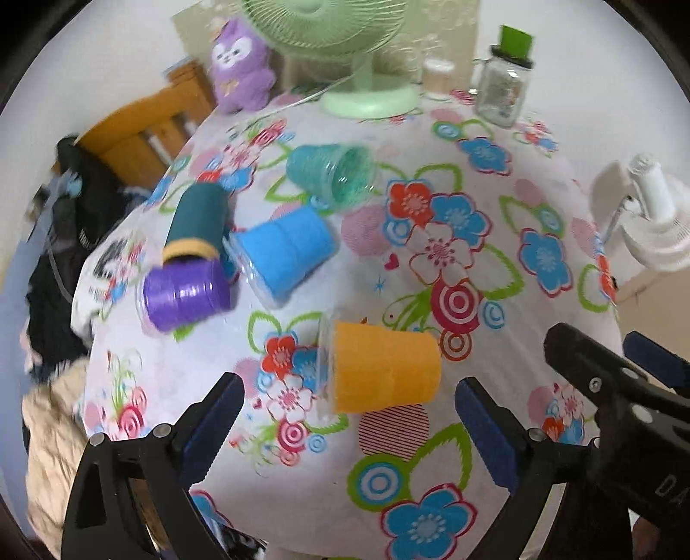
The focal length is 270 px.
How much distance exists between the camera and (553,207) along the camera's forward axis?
0.840 feet

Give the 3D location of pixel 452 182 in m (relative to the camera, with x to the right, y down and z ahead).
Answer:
(0.126, -0.141, 0.279)

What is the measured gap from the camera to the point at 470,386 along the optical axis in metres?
0.100

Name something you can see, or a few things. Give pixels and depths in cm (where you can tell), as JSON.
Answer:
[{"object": "orange cup", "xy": [382, 368], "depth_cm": 15.6}, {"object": "wooden chair", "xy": [142, 134]}, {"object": "purple plush owl", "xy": [242, 65]}]

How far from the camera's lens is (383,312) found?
0.767 ft

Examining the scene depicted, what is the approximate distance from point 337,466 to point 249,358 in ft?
0.412

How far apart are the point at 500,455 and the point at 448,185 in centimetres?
29.1

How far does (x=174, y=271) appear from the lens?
0.205m

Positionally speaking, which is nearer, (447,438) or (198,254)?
(447,438)

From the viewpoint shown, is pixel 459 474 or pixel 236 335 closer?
pixel 459 474

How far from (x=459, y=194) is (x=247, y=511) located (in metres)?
0.406

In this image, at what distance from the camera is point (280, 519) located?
0.174 m

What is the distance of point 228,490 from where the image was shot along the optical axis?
186 mm

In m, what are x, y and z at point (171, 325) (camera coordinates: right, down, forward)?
(-0.166, 0.024, 0.209)

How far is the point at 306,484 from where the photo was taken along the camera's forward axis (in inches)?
7.33

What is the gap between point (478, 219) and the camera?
0.847ft

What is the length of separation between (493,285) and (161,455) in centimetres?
27.2

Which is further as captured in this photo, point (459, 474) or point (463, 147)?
point (463, 147)
